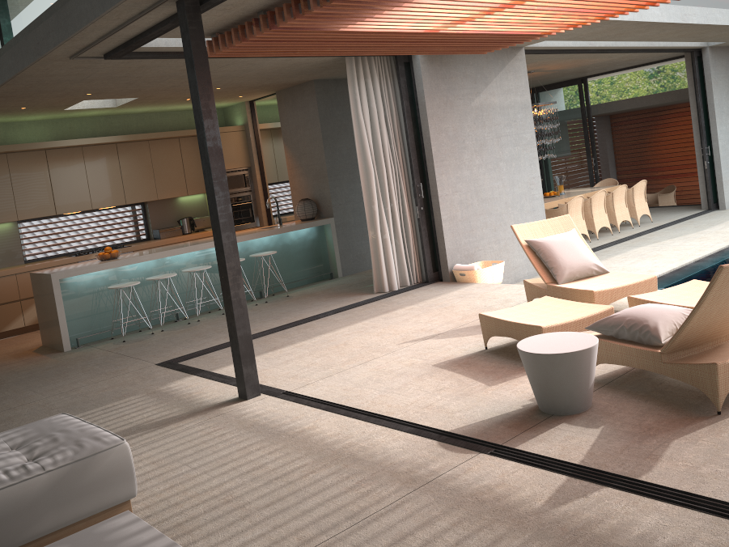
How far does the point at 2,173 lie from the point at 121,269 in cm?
262

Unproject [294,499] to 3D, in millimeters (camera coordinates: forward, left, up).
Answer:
(3630, 345, -1113)

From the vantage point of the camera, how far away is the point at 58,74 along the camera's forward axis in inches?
278

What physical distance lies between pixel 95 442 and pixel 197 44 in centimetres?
283

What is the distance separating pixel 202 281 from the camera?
9.14m

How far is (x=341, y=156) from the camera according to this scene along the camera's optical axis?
10.7m

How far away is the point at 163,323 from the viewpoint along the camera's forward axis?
8.50 metres

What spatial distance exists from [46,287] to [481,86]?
6.01 metres

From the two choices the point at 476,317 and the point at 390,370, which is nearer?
the point at 390,370

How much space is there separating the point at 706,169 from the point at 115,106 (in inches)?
445

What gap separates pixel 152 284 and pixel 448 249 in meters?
3.75

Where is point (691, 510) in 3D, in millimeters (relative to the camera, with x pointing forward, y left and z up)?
(3017, -1329, -961)

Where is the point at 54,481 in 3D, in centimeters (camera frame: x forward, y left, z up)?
(340, 145, -97)

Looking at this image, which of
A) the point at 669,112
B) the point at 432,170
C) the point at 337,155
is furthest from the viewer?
the point at 669,112

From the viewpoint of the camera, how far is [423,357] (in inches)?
232

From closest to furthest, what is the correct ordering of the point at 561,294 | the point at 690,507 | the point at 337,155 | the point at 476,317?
1. the point at 690,507
2. the point at 561,294
3. the point at 476,317
4. the point at 337,155

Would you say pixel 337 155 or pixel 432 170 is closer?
pixel 432 170

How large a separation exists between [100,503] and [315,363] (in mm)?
2780

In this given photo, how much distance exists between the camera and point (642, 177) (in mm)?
20252

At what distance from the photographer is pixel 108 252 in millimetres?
8709

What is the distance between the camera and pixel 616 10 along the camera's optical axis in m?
6.99

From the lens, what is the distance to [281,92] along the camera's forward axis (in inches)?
431

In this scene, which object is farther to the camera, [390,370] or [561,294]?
[561,294]
